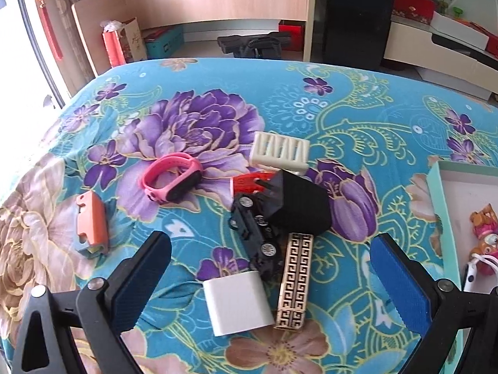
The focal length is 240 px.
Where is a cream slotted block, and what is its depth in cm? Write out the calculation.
Pixel: (282, 151)
Endpoints: (251, 148), (308, 156)
Span in the image = sqrt((308 - 251)**2 + (156 - 148)**2) = 58 px
Actual span ~ 4.9 cm
Depth = focal length * actual span / span in the image = 240 * 4.9 / 58 = 20.3 cm
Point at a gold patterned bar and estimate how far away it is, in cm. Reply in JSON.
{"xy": [296, 282], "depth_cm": 16.1}
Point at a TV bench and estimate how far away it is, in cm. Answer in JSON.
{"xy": [459, 48], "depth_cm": 94.8}
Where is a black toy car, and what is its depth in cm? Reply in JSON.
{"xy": [257, 235], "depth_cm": 17.3}
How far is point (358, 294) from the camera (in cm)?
16.3
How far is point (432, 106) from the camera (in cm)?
31.4
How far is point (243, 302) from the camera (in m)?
0.141
